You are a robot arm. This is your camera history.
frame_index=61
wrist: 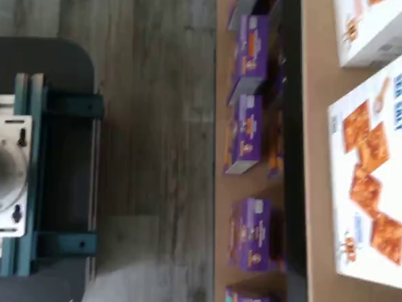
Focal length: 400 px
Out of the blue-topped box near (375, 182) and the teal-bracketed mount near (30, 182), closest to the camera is the blue-topped box.
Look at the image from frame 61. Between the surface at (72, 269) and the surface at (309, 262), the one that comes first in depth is the surface at (309, 262).
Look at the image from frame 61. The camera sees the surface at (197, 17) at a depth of 45.3 inches.
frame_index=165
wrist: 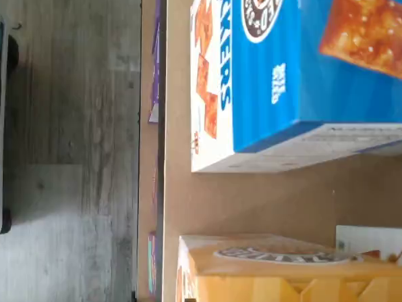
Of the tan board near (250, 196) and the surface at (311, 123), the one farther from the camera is the tan board near (250, 196).
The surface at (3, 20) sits 28.5 inches from the camera.
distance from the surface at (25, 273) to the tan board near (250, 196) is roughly 31.5 inches
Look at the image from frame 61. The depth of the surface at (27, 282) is 26.3 inches.
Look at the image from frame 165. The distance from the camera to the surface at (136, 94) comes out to 41.6 inches.
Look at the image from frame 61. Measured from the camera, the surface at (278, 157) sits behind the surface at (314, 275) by 23.1 inches.
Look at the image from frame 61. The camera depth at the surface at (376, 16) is 12.0 inches.
